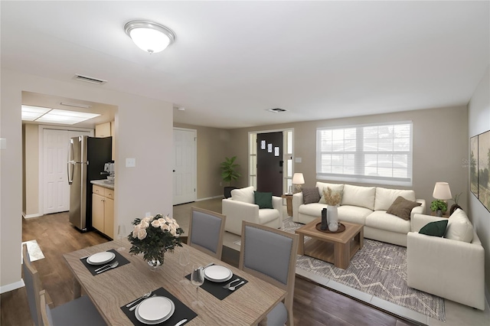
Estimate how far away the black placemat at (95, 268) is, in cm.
161.0
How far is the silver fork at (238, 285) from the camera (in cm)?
132.5
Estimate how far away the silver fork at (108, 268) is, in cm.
153.8
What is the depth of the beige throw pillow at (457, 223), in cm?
233.4
